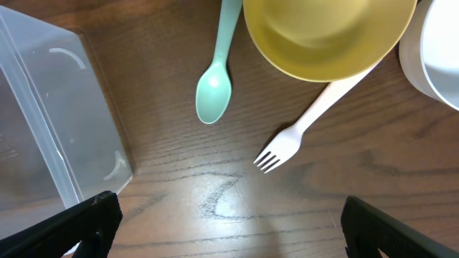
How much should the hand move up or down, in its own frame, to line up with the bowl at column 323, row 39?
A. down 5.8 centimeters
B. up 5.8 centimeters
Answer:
B. up 5.8 centimeters
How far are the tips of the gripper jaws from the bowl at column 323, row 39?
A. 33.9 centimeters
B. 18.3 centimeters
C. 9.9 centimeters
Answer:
B. 18.3 centimeters
